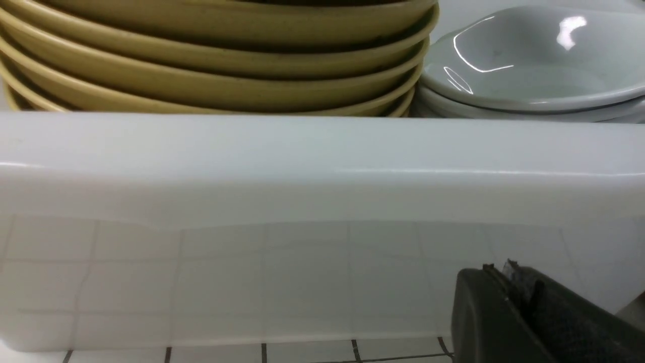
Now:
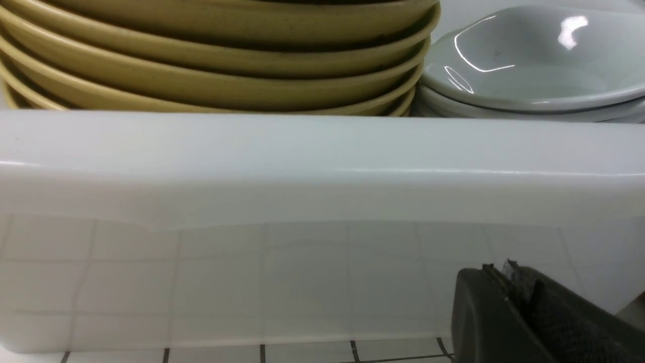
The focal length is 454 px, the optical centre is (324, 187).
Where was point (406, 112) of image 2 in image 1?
[405, 112]
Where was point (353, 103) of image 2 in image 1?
[353, 104]
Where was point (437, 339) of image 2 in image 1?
[438, 338]
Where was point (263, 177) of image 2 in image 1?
[262, 178]
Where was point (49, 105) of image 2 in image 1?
[50, 107]
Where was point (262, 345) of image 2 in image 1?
[263, 344]
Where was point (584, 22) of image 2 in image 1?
[583, 22]
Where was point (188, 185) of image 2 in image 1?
[187, 186]
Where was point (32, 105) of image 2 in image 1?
[33, 106]
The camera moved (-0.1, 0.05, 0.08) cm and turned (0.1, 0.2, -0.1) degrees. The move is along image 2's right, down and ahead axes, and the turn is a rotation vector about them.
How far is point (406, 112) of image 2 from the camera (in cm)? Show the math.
Same point in image 1: (405, 112)
Lens distortion: small
Corrected for the turn = (405, 112) rotated by (-0.1, -0.2, 0.1) degrees = (403, 113)
Shift in x = 403 - 406 = -3 px, too small to triangulate
Estimated depth ≈ 25.0 cm
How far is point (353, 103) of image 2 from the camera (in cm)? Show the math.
Same point in image 1: (353, 104)
Lens distortion: small
Corrected for the turn = (353, 104) rotated by (-0.1, -0.2, 0.1) degrees = (352, 105)
Shift in y = 105 - 103 = 2 px, too small to triangulate
Estimated depth ≈ 22.2 cm
